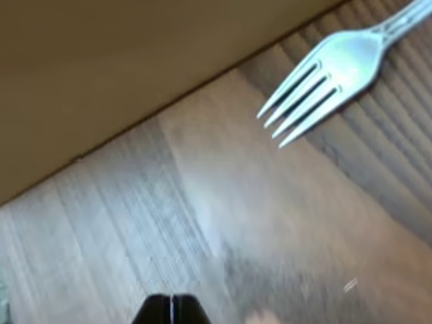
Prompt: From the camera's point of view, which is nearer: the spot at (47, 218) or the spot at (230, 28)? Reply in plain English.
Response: Pretty sure it's the spot at (230, 28).

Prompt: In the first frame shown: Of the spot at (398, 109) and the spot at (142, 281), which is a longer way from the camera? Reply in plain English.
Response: The spot at (142, 281), I'd say.

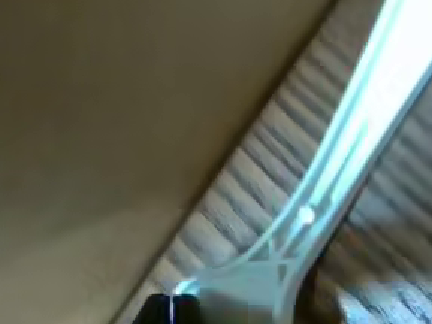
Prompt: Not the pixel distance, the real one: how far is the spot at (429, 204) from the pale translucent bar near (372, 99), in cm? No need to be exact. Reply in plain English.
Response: Around 2 cm, point to point.

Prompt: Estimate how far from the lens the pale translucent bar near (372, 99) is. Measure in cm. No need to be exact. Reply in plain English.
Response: Estimated at 9 cm.

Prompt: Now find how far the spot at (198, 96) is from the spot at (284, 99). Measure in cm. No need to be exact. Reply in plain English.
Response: It's about 2 cm.

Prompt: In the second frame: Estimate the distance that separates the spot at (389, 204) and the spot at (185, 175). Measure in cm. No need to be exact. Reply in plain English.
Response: Roughly 4 cm.

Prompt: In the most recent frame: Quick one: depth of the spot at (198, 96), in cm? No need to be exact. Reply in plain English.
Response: 9 cm.

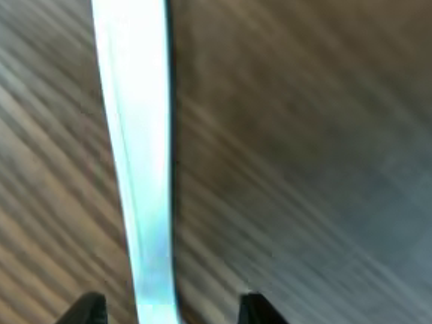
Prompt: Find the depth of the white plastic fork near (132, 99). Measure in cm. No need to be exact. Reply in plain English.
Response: It's 9 cm away.

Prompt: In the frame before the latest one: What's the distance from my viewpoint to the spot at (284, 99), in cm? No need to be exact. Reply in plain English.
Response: 10 cm or so.

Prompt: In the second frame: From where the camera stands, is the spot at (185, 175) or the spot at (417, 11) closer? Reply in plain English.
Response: Looks like the spot at (417, 11).

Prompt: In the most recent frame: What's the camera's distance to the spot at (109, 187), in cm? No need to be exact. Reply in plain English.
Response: The camera is 11 cm from the spot at (109, 187).

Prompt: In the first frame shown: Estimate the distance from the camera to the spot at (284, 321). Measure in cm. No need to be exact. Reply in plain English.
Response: About 23 cm.

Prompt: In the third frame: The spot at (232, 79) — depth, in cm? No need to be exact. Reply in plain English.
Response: The camera is 10 cm from the spot at (232, 79).

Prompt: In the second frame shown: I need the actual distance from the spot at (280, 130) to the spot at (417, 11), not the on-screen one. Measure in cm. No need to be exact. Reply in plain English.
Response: approx 3 cm

